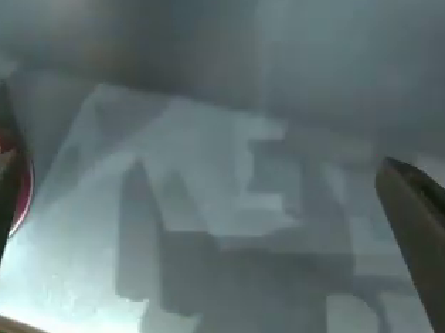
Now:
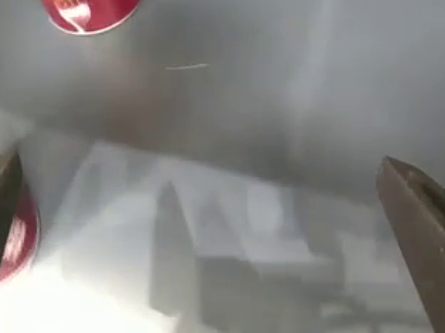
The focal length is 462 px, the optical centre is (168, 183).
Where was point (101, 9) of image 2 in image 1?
out of view
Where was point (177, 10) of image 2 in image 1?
out of view
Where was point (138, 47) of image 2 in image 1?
out of view
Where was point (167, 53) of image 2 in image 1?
out of view
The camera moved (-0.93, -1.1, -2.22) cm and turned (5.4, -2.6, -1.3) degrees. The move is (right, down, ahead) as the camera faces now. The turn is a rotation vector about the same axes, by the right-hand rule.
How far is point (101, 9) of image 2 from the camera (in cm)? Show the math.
In image 1: out of view, so can't triangulate
Estimated depth: about 28.8 cm
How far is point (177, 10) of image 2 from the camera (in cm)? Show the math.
In image 1: out of view, so can't triangulate
Estimated depth: about 29.5 cm
